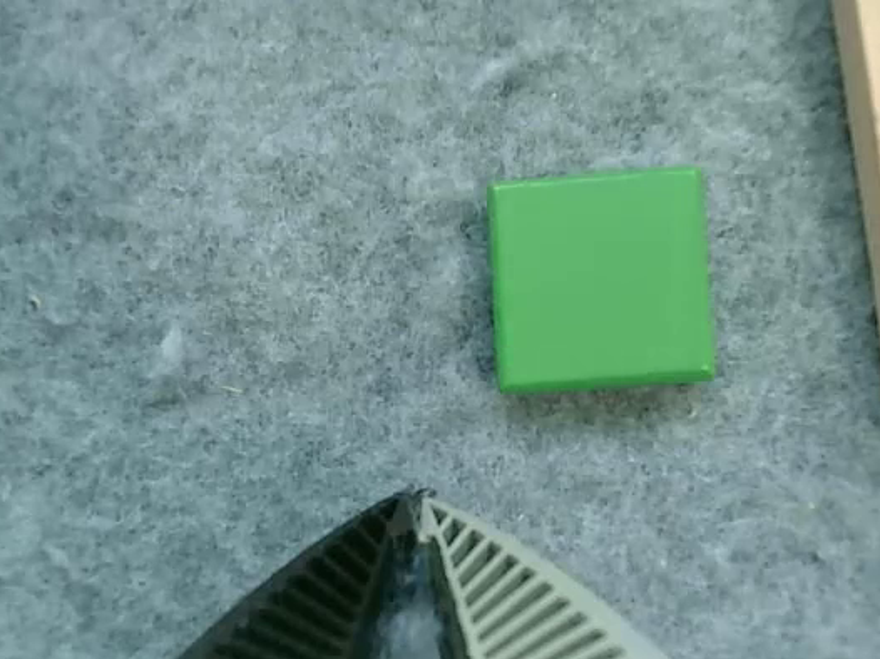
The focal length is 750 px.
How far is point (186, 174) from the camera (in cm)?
14.0
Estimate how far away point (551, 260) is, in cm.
12.3
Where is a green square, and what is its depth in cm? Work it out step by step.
Position in the image: (601, 276)
Edges: (492, 286), (708, 273)
Apparent size = √((708 − 492)² + (286 − 273)²) = 216 px
True size ≈ 3.4 cm
Depth = focal length × true size / apparent size = 750 × 3.4 / 216 = 11.8 cm
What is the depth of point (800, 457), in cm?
12.6
